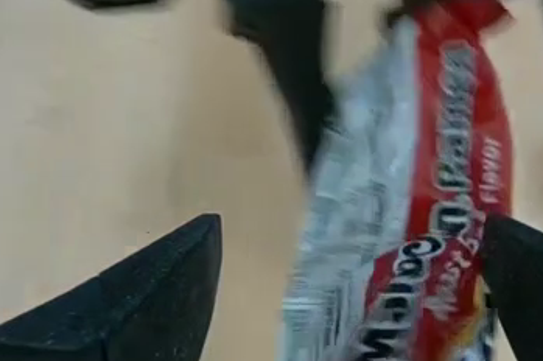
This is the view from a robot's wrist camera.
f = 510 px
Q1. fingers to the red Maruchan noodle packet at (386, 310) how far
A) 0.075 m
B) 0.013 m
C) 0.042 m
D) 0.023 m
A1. D

